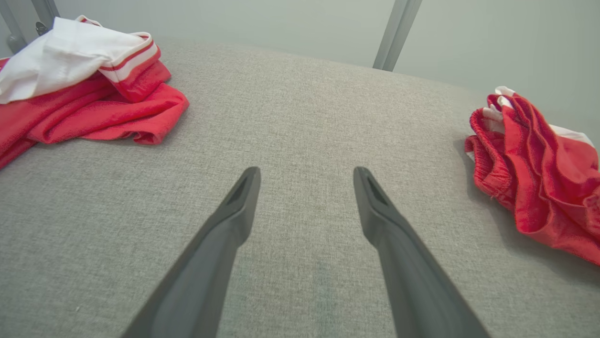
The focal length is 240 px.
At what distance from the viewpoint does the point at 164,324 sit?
5.3 centimetres

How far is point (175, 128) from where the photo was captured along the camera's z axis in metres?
0.21

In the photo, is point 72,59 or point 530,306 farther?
point 72,59

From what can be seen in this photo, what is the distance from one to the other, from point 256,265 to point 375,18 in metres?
0.71

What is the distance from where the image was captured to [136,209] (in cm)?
15.7

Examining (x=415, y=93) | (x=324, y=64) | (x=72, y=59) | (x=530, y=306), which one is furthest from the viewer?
(x=324, y=64)

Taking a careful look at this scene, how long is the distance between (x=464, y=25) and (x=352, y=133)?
0.67 metres

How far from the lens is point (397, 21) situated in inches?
24.51

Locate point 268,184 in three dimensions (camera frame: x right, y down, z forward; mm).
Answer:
(-25, 12, 184)

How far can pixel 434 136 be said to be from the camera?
26.0 cm

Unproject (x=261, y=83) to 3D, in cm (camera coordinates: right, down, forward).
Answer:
(-4.9, -10.9, 29.1)

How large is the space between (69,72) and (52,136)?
5.4 cm

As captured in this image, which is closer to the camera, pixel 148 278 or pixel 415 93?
pixel 148 278

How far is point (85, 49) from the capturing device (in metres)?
0.18

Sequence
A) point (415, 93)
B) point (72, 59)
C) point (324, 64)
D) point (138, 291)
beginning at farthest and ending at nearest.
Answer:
point (324, 64)
point (415, 93)
point (72, 59)
point (138, 291)

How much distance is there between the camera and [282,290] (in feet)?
0.46

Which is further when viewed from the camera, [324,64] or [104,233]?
[324,64]

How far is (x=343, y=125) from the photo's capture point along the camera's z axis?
0.25 metres

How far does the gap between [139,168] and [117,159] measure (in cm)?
2.1

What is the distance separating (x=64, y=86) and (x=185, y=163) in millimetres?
120

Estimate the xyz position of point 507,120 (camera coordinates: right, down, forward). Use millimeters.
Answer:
(178, -41, 192)

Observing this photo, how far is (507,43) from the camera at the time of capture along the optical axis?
2.104 ft
